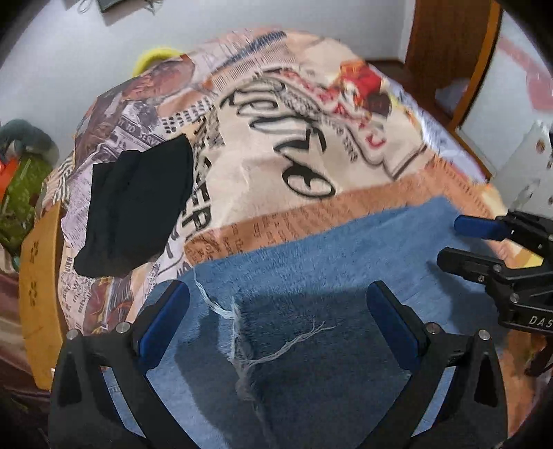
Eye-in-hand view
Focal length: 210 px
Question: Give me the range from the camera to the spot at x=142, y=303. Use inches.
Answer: Close to 8.6 inches.

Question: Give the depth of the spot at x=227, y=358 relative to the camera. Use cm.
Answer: About 11.7 centimeters.

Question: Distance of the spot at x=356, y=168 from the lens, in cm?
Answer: Depth: 25.2 centimeters.

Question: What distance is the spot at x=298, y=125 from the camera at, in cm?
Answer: Around 23.2 centimeters.

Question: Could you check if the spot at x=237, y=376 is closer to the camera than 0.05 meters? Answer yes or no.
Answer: no

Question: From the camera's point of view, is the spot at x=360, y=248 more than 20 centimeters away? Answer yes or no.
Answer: no

